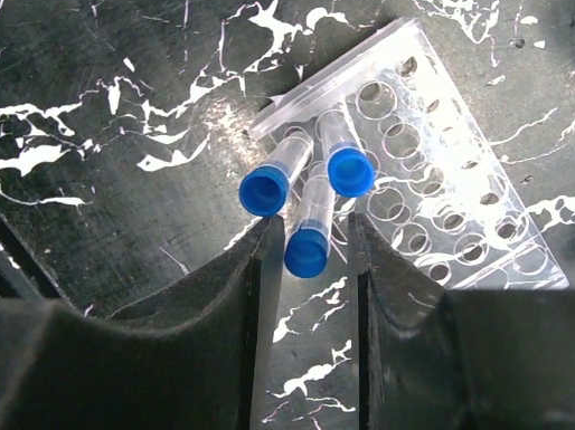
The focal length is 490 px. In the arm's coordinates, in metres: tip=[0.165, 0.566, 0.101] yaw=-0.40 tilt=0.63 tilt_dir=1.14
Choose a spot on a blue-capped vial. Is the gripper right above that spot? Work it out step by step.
Blue-capped vial: pixel (351, 173)
Going straight down, the gripper lands at: (312, 224)
Gap right in the image ≈ 0.012 m
Gap up in the image ≈ 0.018 m
Image right, in the arm's axes = (cos(yaw), sin(yaw)) = (cos(-0.40), sin(-0.40)) = (0.921, -0.389)
Image up, in the arm's axes = (-sin(yaw), cos(yaw)) = (0.389, 0.921)
Move = gap right · image right + gap up · image up = 0.012 · (0.921, -0.389) + 0.018 · (0.389, 0.921) = (0.018, 0.012) m
Target = tip + move = (0.165, 0.566) + (0.018, 0.012) = (0.183, 0.578) m
Distance to move = √(0.018² + 0.012²) = 0.022 m
Lined up (within 0.02 m)? 0.022 ≥ 0.02, so no
